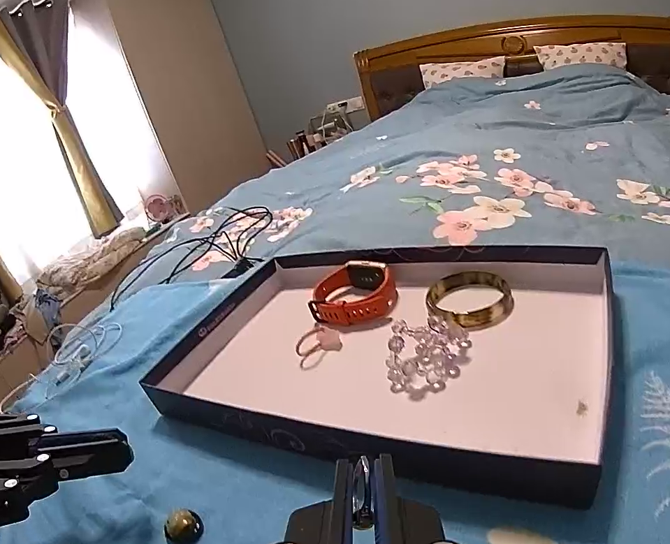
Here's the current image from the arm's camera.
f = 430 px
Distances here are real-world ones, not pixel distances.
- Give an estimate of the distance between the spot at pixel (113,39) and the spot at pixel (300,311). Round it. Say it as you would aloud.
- Two hundred sixty-six centimetres.
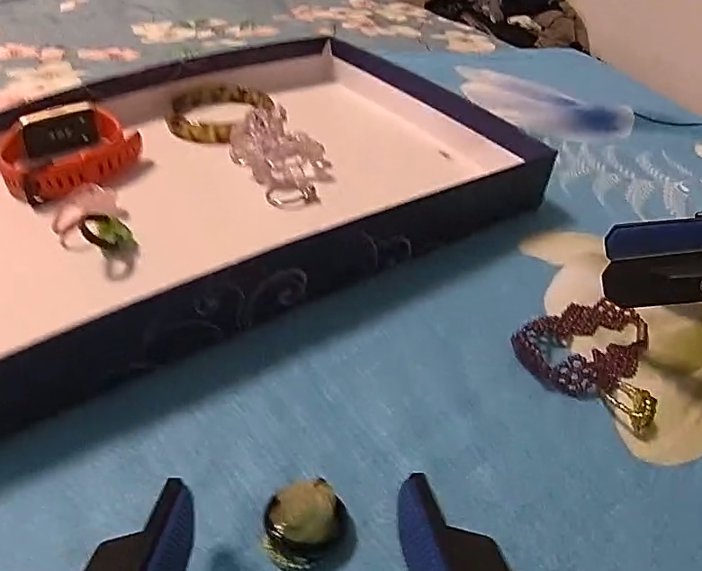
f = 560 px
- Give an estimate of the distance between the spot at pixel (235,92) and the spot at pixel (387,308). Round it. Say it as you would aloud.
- Nineteen centimetres.
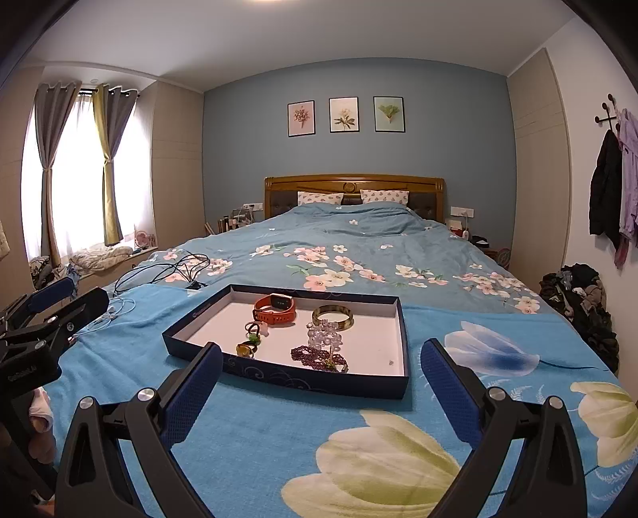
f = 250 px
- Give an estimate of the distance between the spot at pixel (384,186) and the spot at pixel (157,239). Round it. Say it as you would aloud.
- Two hundred thirty-five centimetres.
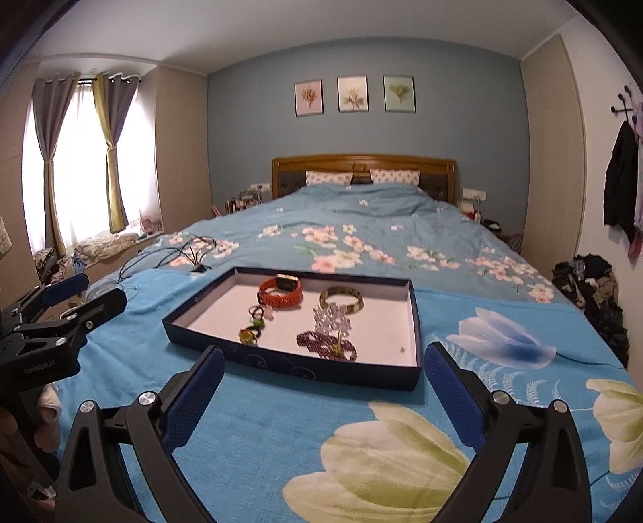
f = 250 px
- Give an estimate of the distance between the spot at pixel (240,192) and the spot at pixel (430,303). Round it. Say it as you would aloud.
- Two hundred seventy-seven centimetres.
